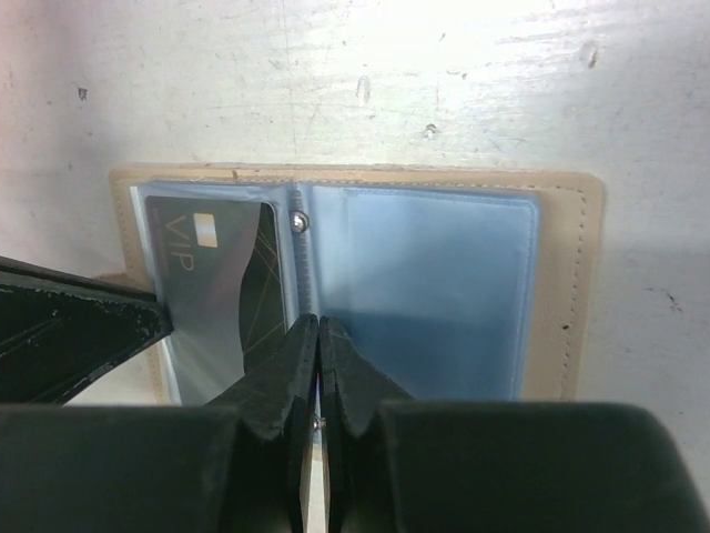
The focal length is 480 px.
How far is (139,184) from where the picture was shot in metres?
0.171

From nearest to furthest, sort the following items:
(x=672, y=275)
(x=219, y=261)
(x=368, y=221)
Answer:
1. (x=672, y=275)
2. (x=368, y=221)
3. (x=219, y=261)

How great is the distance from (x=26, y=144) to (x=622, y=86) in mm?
216

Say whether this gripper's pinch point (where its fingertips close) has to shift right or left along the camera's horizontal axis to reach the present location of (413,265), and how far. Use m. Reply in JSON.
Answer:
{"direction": "right", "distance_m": 0.028}

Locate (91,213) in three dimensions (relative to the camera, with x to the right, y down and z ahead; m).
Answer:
(-0.108, -0.022, 0.190)

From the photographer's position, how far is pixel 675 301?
0.114 m

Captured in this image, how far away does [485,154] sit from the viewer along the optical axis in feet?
0.399

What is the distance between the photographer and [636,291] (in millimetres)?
117

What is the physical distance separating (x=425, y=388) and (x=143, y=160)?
0.410ft

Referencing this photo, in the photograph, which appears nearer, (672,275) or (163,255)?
(672,275)

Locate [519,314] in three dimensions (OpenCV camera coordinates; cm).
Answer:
(4.3, 1.3, 13.0)

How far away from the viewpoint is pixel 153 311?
173 mm

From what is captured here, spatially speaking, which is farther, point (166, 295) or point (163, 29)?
point (166, 295)

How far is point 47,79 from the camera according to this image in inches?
6.98

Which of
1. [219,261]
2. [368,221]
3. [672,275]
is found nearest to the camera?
[672,275]

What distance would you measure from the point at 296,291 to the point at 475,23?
3.56 inches

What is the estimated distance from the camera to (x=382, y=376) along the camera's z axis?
0.095m

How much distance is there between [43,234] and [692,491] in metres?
0.240

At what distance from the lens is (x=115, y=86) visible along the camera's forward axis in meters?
0.164

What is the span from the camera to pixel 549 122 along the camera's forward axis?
0.114m

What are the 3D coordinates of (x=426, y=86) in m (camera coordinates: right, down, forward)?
(0.018, -0.045, 0.122)

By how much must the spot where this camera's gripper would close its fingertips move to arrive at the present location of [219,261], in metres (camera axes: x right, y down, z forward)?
(-0.035, -0.020, 0.015)

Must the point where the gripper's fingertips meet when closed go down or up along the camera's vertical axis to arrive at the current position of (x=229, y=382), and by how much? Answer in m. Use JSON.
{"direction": "down", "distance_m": 0.026}

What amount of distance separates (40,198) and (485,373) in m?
0.194

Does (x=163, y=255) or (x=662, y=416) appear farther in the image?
(x=163, y=255)

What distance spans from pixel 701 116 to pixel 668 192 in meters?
0.016

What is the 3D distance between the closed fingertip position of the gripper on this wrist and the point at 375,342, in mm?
19
